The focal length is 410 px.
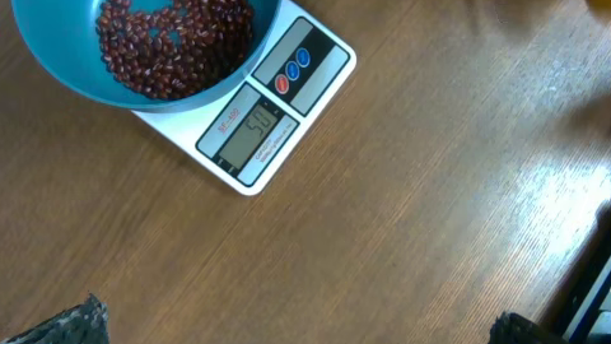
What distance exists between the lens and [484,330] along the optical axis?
0.331 metres

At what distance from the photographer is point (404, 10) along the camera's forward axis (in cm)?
37.8

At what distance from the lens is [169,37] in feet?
1.047

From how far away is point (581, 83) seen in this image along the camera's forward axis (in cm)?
37.4

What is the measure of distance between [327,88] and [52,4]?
20.6cm

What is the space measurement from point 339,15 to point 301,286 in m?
0.237

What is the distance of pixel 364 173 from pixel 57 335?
0.291 metres

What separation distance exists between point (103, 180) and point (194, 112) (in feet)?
0.309

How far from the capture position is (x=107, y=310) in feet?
1.044

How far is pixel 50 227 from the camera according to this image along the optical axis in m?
0.327

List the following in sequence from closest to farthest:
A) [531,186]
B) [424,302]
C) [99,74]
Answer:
[99,74]
[424,302]
[531,186]

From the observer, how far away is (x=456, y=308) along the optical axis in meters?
0.333

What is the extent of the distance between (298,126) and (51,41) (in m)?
0.180

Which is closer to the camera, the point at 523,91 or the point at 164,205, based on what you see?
the point at 164,205

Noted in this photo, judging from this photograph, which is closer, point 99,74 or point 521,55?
point 99,74

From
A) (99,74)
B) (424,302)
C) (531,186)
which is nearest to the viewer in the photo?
(99,74)

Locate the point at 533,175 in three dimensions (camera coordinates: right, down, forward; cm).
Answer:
(19.8, 0.3, 35.7)

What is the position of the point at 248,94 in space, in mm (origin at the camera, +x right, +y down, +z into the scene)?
(-46, -61, 334)

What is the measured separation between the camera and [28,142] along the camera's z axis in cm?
33.9

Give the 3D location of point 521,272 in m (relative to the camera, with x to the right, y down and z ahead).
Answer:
(0.180, 0.084, 0.341)

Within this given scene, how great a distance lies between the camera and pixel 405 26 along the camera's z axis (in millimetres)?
375

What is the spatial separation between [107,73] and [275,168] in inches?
5.70
